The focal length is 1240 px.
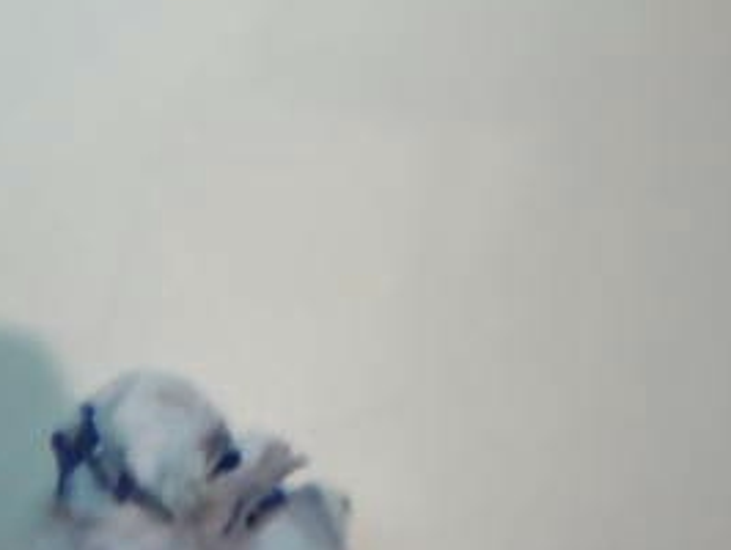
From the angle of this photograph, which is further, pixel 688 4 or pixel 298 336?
pixel 688 4

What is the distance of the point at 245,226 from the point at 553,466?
52mm

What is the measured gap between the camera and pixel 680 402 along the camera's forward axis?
7.01 inches

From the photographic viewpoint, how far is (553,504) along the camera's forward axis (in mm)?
171

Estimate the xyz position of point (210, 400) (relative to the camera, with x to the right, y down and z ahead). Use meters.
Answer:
(-0.020, 0.016, 0.161)

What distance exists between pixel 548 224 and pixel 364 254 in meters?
0.027

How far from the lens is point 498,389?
172 millimetres

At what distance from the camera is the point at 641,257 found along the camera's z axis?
0.181m

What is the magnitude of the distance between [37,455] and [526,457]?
64 mm

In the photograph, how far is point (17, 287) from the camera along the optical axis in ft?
0.525

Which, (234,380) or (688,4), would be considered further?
(688,4)

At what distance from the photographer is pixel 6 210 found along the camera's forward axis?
0.529 ft

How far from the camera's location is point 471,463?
17.0cm

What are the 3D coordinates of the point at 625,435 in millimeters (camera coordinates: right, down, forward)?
(35, 22, 175)

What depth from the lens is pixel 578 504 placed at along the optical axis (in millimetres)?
172

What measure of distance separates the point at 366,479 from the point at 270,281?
0.029 metres

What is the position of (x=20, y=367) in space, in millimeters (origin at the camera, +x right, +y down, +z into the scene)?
(-44, 12, 158)

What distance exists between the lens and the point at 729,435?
17.9cm

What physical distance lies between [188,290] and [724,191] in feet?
0.264
